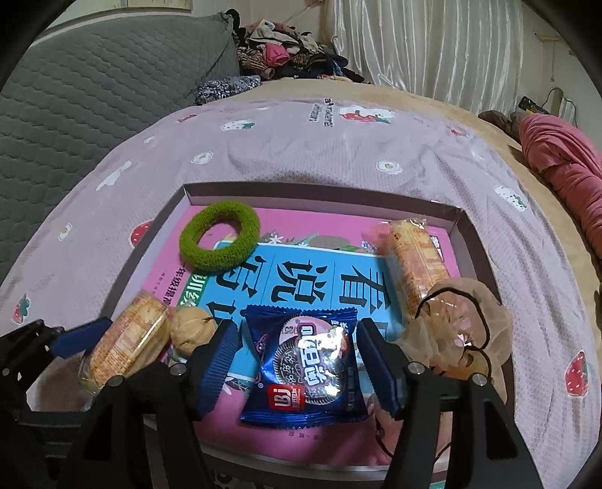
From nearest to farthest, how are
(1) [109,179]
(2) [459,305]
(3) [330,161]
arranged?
(2) [459,305] → (3) [330,161] → (1) [109,179]

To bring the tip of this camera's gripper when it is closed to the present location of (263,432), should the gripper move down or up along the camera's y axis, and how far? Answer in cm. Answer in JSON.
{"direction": "down", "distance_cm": 6.6}

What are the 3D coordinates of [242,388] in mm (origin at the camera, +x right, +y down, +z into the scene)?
(-36, 80, 129)

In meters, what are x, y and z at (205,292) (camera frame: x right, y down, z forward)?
(-0.075, 0.024, 0.176)

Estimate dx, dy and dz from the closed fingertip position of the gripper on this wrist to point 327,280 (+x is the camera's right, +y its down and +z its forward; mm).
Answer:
(21, -23, 50)

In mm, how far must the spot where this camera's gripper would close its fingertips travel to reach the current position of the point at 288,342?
13

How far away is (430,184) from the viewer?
0.816ft

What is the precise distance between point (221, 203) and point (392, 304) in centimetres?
18.2

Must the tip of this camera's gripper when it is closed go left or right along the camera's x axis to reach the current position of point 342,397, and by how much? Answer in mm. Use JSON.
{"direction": "right", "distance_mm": 22}

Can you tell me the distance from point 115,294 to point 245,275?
0.387ft

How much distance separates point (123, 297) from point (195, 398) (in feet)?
0.494

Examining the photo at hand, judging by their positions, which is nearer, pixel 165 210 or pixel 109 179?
pixel 165 210

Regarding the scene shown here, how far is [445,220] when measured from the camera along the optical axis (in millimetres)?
201

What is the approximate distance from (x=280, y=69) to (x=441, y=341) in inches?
64.57

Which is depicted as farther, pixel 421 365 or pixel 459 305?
pixel 459 305

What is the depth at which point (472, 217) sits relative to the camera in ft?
0.711

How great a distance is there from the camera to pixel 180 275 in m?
0.186

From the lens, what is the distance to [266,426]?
11.4 cm

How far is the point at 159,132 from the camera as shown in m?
0.432

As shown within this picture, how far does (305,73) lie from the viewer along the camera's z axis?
1.156m

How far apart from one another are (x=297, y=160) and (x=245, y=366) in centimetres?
25.1

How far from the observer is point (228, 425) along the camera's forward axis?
11.3 centimetres

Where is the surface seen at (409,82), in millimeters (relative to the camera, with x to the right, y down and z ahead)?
(1037, -1700, 1489)

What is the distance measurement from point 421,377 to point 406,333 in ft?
0.155

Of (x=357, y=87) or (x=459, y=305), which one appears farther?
(x=357, y=87)

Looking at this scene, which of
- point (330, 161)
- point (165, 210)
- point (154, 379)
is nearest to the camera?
point (154, 379)

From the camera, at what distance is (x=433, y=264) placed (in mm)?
150
